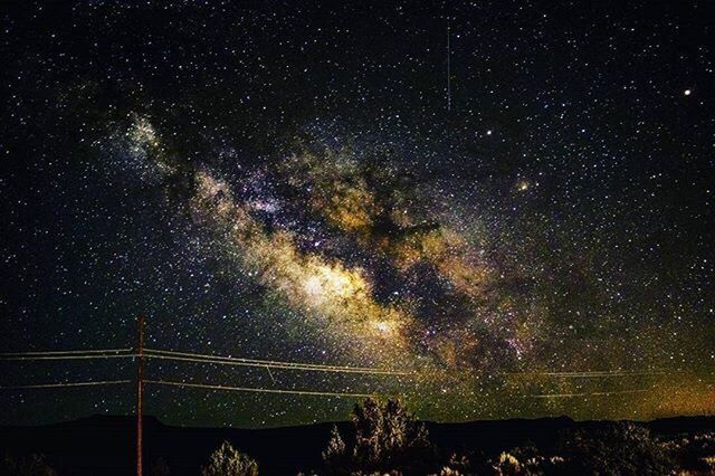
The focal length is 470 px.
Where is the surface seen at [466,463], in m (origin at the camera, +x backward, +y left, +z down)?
(-16.31, -3.77, 7.79)

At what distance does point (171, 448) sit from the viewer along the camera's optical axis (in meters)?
43.3

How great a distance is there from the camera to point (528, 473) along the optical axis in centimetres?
1310

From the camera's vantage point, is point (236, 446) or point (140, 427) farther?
point (236, 446)

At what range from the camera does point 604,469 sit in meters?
13.9

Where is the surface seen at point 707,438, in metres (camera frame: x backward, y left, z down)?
(-20.30, -15.07, 8.63)

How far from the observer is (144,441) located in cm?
4631

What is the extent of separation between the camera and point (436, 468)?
51.5 feet

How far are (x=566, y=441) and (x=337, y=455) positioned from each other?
361 inches

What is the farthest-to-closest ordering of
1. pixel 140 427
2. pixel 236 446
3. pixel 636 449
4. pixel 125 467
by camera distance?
pixel 236 446
pixel 125 467
pixel 636 449
pixel 140 427

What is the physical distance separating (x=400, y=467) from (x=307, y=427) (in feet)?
134

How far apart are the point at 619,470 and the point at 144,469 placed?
2359 centimetres

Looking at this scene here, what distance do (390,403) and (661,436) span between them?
1733cm

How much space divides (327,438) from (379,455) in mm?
30326

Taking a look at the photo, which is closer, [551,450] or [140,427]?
[140,427]

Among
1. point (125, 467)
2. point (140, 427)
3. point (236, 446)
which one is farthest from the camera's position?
point (236, 446)

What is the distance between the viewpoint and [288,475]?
2380cm

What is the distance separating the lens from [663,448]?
17125 millimetres

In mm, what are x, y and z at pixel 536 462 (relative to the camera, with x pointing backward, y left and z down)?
(-15273, -5808, 7255)

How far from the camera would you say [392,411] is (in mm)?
17734

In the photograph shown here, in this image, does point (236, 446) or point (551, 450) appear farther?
point (236, 446)

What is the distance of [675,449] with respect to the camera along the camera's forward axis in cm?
1773

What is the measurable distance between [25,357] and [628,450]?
20130mm
